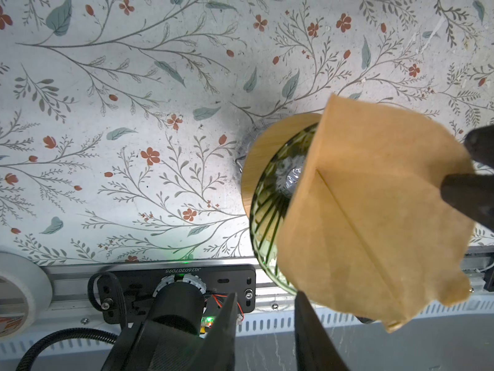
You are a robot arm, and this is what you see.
**Tell me how to nudge the arm so it's aiming right at the dripper at (259, 150).
[a] 0.00 m to the left, 0.04 m up [b] 0.00 m to the left, 0.04 m down**
[a] 0.00 m to the left, 0.04 m up

**Measured only along the gripper's pointing direction, how far away from the fingertips is the dripper at (259, 150)?
[a] 0.08 m [b] 0.16 m [c] 0.04 m**
[a] 0.08 m

